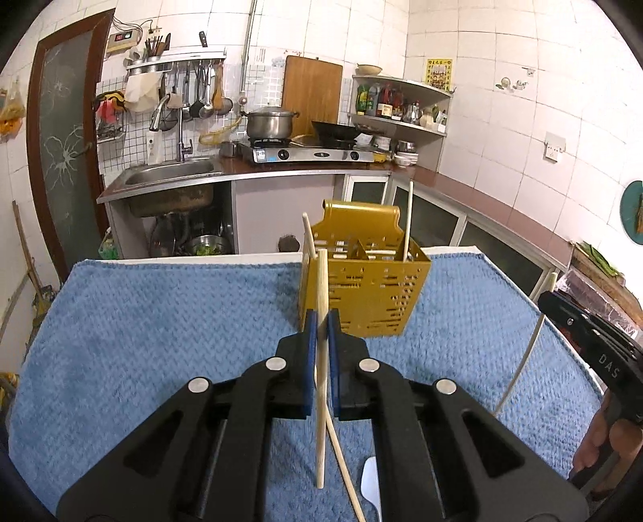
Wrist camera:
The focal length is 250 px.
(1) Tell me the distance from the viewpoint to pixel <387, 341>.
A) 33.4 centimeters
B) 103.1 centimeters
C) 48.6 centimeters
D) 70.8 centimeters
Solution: A)
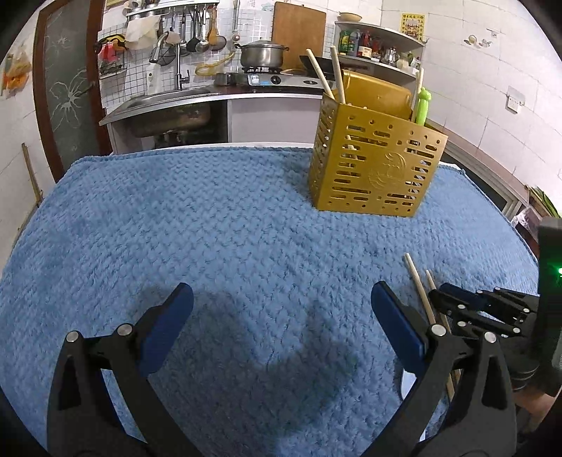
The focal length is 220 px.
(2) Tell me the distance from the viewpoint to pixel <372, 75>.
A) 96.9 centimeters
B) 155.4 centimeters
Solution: B)
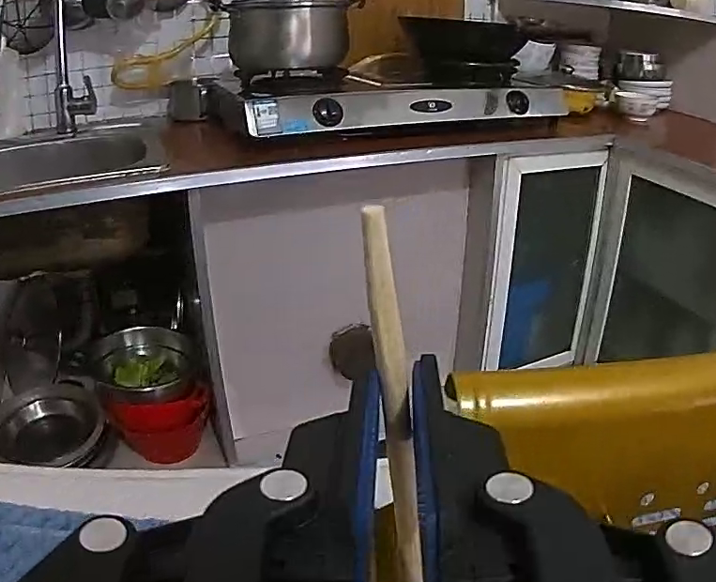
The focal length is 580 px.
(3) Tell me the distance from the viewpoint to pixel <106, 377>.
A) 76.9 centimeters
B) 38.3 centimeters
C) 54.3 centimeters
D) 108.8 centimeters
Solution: D)
